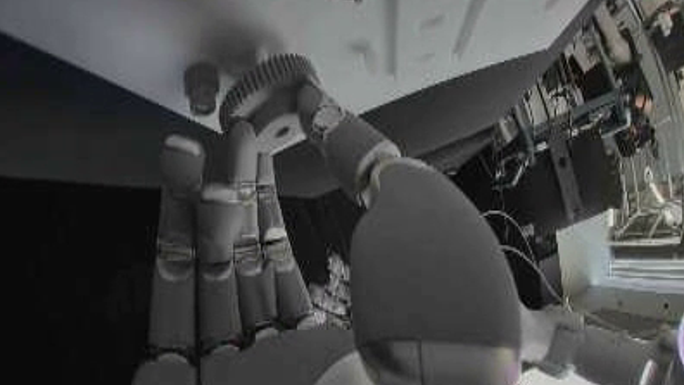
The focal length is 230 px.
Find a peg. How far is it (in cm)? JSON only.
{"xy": [201, 88], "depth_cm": 12.0}
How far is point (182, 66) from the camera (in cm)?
11.9
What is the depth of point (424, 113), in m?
0.327
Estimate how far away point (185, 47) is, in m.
0.109
